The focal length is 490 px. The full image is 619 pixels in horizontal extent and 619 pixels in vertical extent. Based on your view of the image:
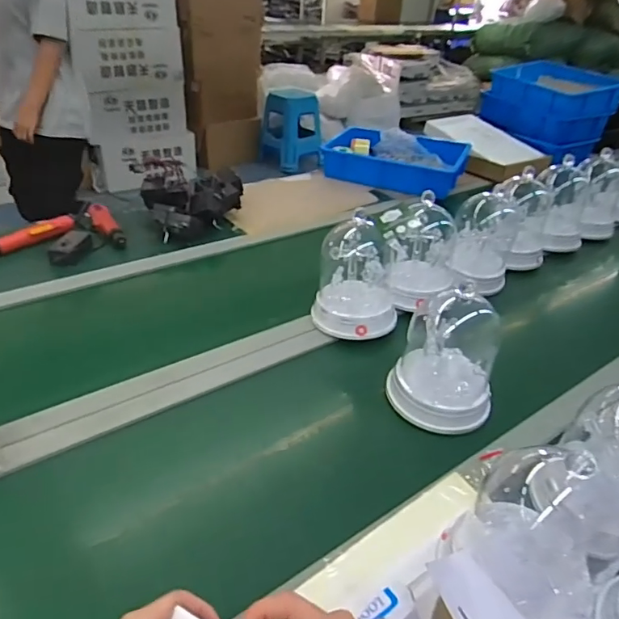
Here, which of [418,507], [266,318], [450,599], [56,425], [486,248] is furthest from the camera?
[266,318]

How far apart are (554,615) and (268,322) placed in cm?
90.5

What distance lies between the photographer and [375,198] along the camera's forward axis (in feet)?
4.569

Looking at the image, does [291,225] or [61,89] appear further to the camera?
[61,89]

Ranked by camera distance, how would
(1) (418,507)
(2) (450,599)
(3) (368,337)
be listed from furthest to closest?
(3) (368,337) > (1) (418,507) > (2) (450,599)

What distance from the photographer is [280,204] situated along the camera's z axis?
131.6cm

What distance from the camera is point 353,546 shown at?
54.6 centimetres

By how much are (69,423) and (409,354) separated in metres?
0.491

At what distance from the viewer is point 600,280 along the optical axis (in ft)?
5.592

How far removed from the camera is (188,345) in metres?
1.257

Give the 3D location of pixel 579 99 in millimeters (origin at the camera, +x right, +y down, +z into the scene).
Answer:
(822, -637, 1497)

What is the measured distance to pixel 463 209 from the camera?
990 mm

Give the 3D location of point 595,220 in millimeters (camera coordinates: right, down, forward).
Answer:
(668, -209, 1153)

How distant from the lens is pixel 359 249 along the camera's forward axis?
2.851 feet

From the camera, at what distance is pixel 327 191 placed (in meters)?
1.420

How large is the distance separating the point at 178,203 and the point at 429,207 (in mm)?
571

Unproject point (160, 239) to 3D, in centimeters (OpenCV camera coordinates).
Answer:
(-33.6, -15.8, 111.1)

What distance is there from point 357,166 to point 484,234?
1.968ft

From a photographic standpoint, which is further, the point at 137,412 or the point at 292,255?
the point at 292,255

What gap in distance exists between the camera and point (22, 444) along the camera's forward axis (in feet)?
2.116

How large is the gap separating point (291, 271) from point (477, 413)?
63.2cm

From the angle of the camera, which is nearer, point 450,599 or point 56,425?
point 450,599

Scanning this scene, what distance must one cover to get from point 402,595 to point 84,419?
478mm
